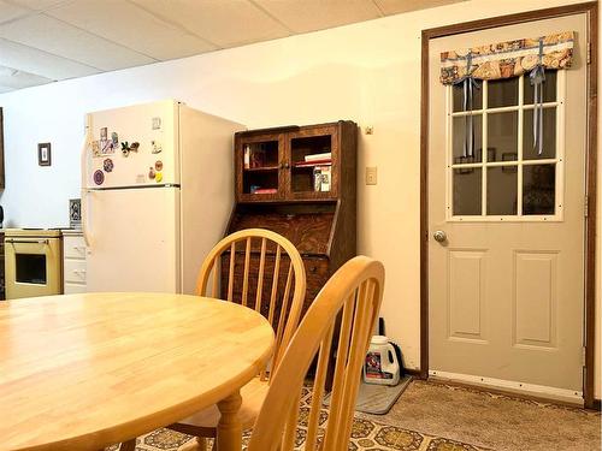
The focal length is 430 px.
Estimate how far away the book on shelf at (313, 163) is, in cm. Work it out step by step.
Edge pixels: (295, 165), (331, 161)
Physical size ~ 24.3 cm
Size in pixels = sqrt((331 - 295)**2 + (165 - 161)**2) = 36 px
Depth = focal length * physical size / size in pixels = 430 * 24.3 / 36 = 290.2 cm
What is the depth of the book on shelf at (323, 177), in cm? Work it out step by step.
Edge pixels: (322, 165), (322, 192)
Physical size ~ 17.5 cm
Size in pixels = 192 - 165 = 27 px
Depth = focal length * physical size / size in pixels = 430 * 17.5 / 27 = 278.7 cm
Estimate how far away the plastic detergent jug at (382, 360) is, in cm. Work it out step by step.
Edge pixels: (382, 335), (382, 385)
Physical size ~ 31.0 cm
Size in pixels = 385 - 335 = 50 px
Depth = focal length * physical size / size in pixels = 430 * 31.0 / 50 = 266.6 cm
